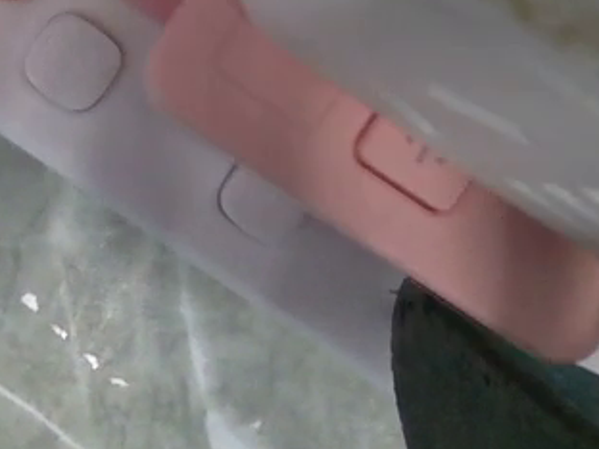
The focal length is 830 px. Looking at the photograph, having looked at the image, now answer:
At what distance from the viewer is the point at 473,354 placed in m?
0.113

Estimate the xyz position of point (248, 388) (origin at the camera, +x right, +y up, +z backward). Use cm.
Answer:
(-1.3, -4.0, -20.4)

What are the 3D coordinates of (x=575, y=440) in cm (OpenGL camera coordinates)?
(2.6, -2.1, -8.6)

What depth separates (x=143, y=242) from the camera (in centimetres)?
19.1

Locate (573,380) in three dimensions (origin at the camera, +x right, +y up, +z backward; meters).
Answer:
(0.031, -0.018, -0.103)

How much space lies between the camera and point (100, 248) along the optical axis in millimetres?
191

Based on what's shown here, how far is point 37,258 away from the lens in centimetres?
19.0

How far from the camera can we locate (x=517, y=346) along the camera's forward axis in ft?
0.371

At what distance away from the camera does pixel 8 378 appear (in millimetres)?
199

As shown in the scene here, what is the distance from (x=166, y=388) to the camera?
0.665 feet

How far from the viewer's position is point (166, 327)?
0.649 feet

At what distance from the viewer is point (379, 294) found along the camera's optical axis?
0.154m
